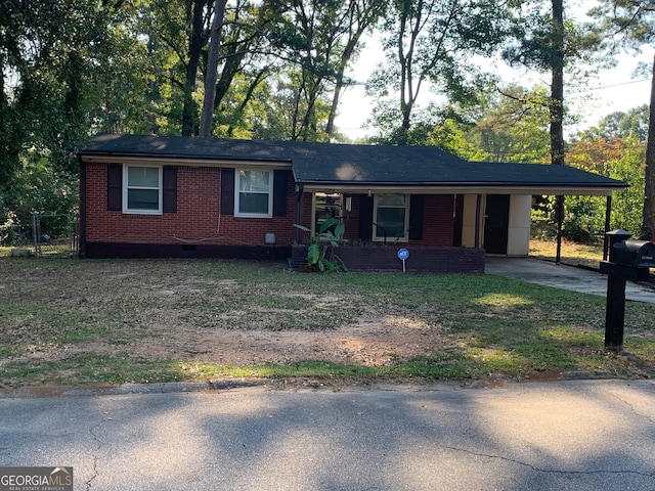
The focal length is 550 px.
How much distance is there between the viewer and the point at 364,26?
2936 cm

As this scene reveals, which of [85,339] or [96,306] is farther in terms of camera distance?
[96,306]

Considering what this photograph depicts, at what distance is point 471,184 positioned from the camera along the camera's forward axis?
44.9 feet

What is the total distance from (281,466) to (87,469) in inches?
45.5

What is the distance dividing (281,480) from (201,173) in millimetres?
12974

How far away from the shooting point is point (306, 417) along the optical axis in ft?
13.9

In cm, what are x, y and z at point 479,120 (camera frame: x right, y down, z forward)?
(806, -665, 2931)

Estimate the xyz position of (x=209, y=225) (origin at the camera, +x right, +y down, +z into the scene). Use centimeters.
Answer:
(-330, -56, 1545)

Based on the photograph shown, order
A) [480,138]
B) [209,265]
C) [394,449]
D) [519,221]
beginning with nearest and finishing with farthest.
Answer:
1. [394,449]
2. [209,265]
3. [519,221]
4. [480,138]

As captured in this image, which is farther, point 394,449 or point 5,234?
point 5,234

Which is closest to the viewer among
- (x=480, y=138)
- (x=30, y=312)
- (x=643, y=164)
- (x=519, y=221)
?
(x=30, y=312)

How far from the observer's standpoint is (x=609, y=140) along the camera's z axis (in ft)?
161

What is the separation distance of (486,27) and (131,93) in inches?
589

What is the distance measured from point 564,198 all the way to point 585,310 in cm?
1549

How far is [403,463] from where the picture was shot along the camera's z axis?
3.50 metres

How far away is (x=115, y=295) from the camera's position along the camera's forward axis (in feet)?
31.2

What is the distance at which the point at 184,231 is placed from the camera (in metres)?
15.4

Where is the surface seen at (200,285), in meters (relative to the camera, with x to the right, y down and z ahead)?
(-2.48, 0.79, 10.73)

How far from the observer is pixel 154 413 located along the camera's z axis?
425 centimetres

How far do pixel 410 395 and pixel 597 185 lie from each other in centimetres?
1171

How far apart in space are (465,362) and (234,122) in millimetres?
24533

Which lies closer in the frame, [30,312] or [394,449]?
[394,449]

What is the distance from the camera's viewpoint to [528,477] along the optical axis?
3.36 m
